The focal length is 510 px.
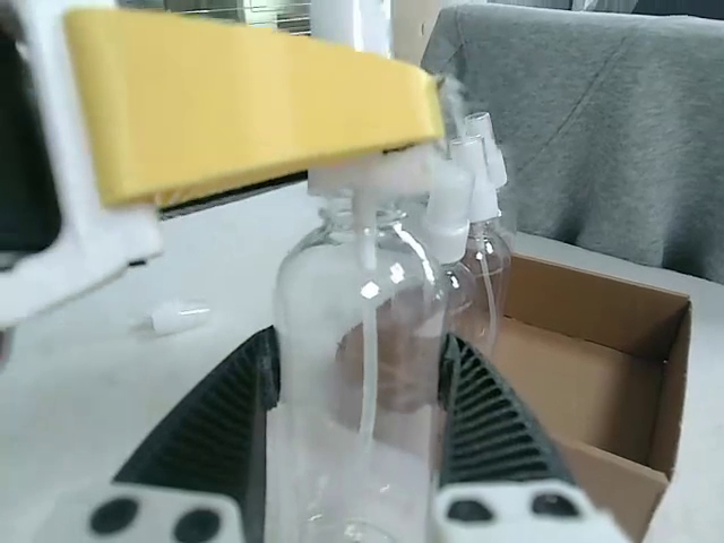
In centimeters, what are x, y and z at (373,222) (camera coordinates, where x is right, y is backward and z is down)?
(0.0, -11.2, -1.1)

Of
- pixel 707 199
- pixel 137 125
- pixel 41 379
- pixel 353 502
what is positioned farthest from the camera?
pixel 707 199

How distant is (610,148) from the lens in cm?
43.9

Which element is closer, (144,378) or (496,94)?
(144,378)

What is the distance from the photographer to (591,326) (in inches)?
14.12

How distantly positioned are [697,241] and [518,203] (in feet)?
0.519

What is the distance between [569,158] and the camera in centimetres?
46.4

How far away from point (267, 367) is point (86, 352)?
0.267 metres

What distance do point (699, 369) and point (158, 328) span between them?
1.193 ft

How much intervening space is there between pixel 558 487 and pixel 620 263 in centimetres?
43.9

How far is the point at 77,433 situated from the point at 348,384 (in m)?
0.219

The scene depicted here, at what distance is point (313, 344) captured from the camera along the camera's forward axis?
0.122 metres

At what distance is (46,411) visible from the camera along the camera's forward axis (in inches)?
11.27

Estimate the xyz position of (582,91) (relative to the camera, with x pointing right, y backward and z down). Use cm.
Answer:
(17.6, -42.9, -15.1)

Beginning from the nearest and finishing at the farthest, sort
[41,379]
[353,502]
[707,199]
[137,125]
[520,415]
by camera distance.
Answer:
[137,125] → [520,415] → [353,502] → [41,379] → [707,199]

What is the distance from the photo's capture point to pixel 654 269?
0.462m

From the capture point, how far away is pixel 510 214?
0.526 meters

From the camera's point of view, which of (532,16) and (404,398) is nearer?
(404,398)

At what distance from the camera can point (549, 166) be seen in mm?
479

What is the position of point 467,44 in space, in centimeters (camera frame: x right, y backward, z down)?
(8.8, -47.2, -21.0)

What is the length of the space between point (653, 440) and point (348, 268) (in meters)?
0.252

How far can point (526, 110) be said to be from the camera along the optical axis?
0.466 m

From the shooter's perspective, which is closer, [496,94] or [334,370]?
[334,370]
